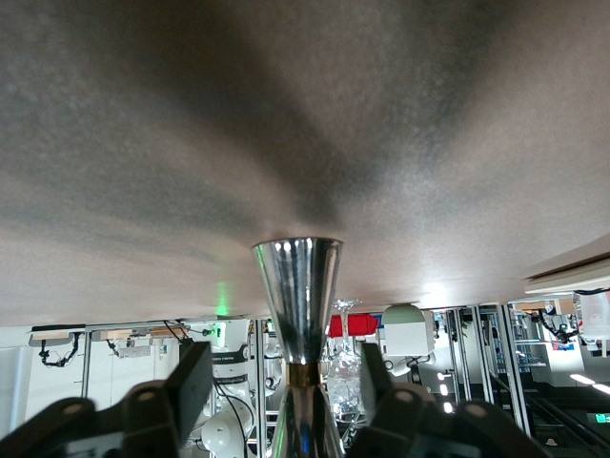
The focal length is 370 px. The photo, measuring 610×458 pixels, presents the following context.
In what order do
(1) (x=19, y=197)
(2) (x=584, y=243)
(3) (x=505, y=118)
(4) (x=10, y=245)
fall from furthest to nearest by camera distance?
1. (2) (x=584, y=243)
2. (4) (x=10, y=245)
3. (1) (x=19, y=197)
4. (3) (x=505, y=118)

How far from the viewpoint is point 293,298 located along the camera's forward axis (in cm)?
14.9

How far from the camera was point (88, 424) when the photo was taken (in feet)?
0.335

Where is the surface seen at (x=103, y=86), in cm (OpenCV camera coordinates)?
(-2.7, -1.9, 4.9)

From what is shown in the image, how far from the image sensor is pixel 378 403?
0.379 feet

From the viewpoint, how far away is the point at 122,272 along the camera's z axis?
199mm

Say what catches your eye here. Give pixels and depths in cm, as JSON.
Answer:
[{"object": "silver hourglass-shaped jigger", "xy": [298, 286], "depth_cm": 14.8}]

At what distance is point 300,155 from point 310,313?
90 mm

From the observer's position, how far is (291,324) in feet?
0.492

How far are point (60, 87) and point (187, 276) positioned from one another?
7.43 inches

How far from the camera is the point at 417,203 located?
109mm

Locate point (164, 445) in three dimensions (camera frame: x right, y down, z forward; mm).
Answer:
(-33, 49, 85)

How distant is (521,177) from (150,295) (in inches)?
12.67

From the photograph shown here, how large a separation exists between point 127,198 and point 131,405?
6.3 cm

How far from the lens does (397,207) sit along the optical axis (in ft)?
0.364

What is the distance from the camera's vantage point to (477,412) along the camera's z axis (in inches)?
4.02

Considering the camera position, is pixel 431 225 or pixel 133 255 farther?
pixel 133 255
